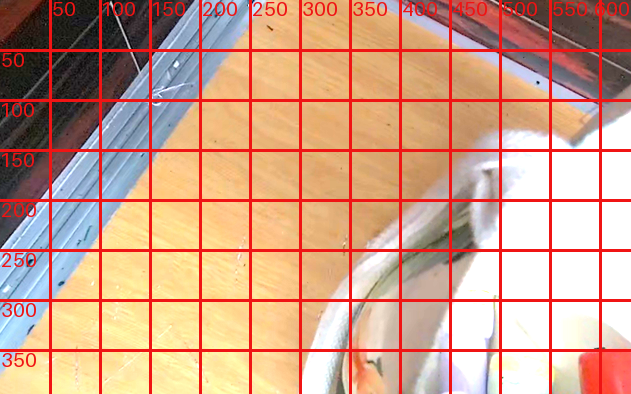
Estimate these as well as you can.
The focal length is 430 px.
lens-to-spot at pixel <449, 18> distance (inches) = 19
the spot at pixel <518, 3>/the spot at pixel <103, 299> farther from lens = spot at pixel <518, 3>
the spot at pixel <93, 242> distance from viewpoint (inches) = 14
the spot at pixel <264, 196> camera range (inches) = 15
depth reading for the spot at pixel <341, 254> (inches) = 14
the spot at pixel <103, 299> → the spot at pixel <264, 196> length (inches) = 5
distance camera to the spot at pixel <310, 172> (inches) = 15
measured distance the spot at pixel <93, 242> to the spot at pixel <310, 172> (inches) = 7
